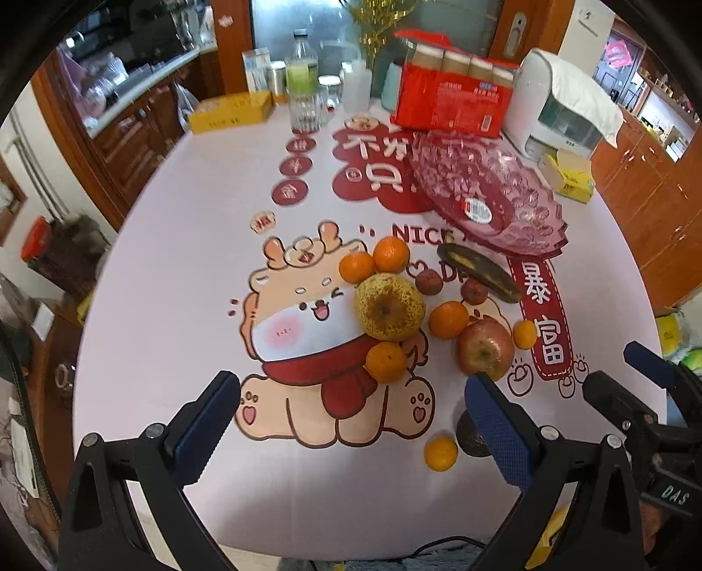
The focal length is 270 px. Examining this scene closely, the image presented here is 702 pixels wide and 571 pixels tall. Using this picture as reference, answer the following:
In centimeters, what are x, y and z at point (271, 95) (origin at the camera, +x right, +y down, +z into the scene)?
(-18.1, -47.0, 47.9)

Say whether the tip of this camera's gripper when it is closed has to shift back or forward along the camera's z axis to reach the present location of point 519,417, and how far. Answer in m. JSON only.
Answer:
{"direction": "back", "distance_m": 0.059}

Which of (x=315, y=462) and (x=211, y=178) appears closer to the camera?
(x=315, y=462)

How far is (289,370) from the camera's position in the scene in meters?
0.264

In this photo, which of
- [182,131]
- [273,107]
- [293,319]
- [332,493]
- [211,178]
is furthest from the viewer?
[182,131]

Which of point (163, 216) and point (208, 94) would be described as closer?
point (163, 216)

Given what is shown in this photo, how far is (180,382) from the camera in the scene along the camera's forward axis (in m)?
0.246

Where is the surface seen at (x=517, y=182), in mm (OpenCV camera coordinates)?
(298, -204, 378)

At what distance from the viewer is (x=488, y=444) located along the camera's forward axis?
80 millimetres

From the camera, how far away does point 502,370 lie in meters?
0.231

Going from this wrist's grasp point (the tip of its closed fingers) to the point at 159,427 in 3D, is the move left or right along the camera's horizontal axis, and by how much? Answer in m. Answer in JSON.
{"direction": "left", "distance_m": 0.062}

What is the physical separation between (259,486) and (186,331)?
18.9 cm

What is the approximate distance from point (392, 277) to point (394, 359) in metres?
0.077

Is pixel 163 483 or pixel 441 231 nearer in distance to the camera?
pixel 163 483

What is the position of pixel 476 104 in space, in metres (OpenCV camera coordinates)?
(0.275, -0.416, 0.424)

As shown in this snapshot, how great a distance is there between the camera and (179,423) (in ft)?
0.226

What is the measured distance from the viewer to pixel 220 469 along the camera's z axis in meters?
0.211

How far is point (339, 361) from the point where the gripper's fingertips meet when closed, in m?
0.145

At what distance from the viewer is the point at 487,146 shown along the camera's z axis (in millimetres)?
381

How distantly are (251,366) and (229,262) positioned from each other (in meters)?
0.137

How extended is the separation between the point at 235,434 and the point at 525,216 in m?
0.506

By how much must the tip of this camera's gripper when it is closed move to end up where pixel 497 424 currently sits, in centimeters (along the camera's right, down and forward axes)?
(5.2, 0.9, -5.4)

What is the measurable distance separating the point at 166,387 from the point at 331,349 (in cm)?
19.6

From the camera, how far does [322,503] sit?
0.676ft

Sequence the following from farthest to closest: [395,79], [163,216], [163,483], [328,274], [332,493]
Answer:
1. [395,79]
2. [163,216]
3. [328,274]
4. [332,493]
5. [163,483]

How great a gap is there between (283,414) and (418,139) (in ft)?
1.355

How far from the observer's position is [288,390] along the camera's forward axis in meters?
0.255
